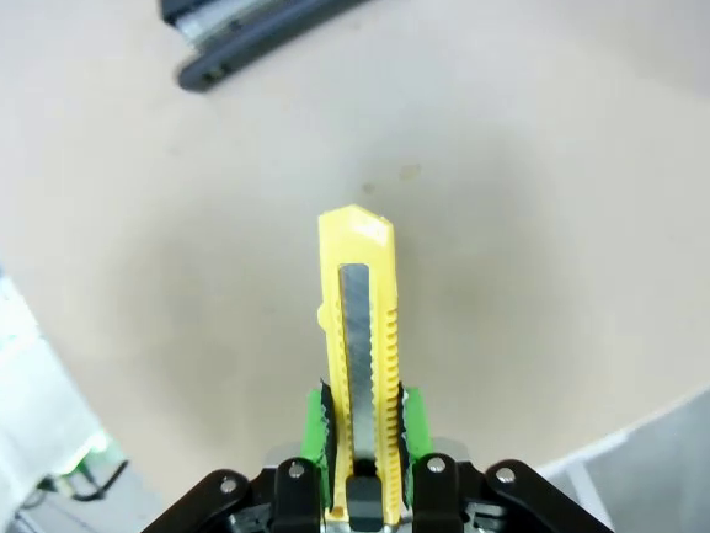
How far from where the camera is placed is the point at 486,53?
0.200 m

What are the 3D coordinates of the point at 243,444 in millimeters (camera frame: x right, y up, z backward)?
(-78, -123, -287)

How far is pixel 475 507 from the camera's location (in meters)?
0.091

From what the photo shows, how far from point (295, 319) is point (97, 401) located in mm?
179

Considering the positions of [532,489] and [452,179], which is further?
[452,179]

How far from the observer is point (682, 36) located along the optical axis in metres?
0.182

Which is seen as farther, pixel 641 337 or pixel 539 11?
pixel 641 337

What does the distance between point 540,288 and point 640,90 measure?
12.7 cm

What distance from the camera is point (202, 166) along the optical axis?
230 millimetres

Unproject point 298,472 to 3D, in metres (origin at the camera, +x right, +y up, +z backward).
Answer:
(-0.013, -0.048, -0.097)

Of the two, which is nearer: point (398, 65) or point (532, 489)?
point (532, 489)

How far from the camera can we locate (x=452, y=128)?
21.4 cm

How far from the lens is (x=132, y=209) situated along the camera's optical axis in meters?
0.241

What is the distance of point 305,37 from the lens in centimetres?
20.5

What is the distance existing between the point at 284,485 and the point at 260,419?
0.199 m

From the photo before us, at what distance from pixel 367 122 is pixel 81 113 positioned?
0.172 m

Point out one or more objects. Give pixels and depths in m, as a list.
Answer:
- yellow utility knife (356, 300): 0.124 m

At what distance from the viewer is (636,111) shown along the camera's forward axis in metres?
0.200
